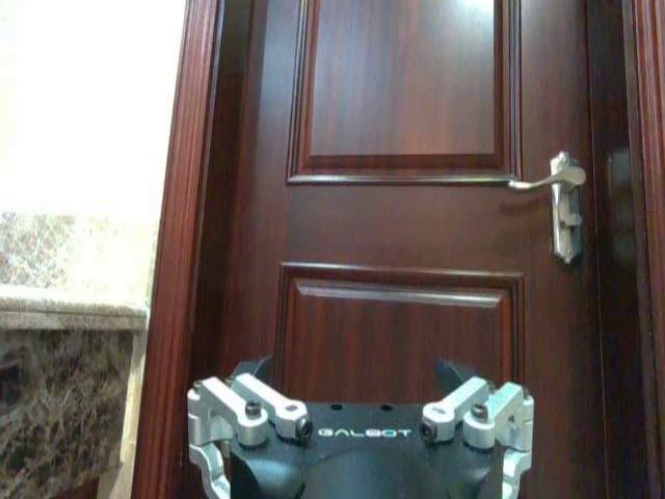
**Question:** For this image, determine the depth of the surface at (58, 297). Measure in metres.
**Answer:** Its depth is about 0.434 m.

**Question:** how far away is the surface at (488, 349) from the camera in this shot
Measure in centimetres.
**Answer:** 58.7 cm from the camera.

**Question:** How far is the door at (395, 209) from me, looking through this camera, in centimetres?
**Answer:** About 65.2 cm.

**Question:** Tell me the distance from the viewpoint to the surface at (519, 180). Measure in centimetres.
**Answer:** About 61.5 cm.

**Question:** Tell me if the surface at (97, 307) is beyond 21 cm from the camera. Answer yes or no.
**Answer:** yes

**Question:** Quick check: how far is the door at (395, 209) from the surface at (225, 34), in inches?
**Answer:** Straight line: 16.8 in.

